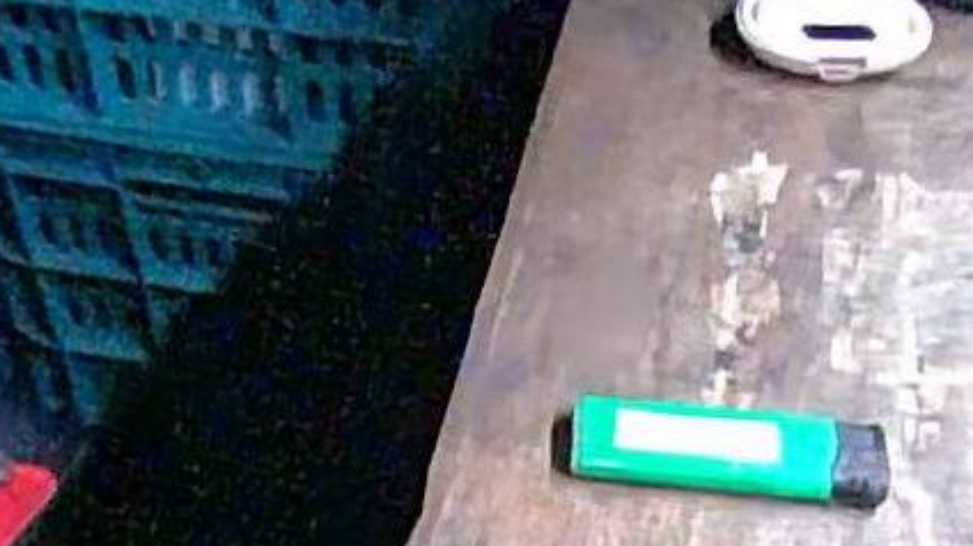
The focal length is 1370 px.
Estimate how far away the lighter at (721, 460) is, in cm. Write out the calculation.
Opposite edges: (555, 434), (890, 468)
Physical span ≈ 8.9 cm
Span in the image = √((890 - 555)² + (468 - 434)²) = 337 px
Depth = focal length × physical span / span in the image = 1370 × 8.9 / 337 = 36.2 cm
